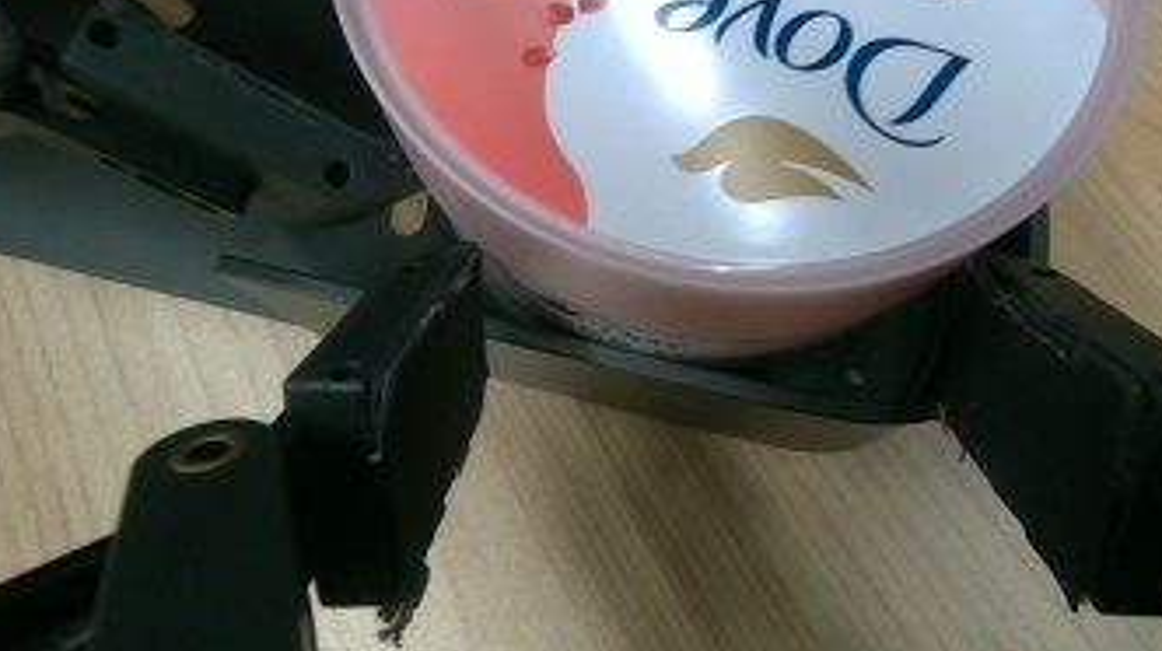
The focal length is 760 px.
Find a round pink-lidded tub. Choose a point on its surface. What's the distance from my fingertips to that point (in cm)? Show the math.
Where the fingertips would meet: at (699, 306), depth ≈ 11.2 cm
Round pink-lidded tub: at (747, 61), depth ≈ 8.6 cm
Forward = object depth - fingertip depth = 8.6 - 11.2 = -2.6 cm
Right of the fingertips ≈ 0.3 cm
Down from the fingertips ≈ -2.9 cm
Straight-line distance = √(forward² + right² + down²) = √((-2.6)² + 0.3² + (-2.9)²) = 3.9 cm
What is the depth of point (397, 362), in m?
0.070
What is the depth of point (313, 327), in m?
0.143
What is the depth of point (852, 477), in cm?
14.1
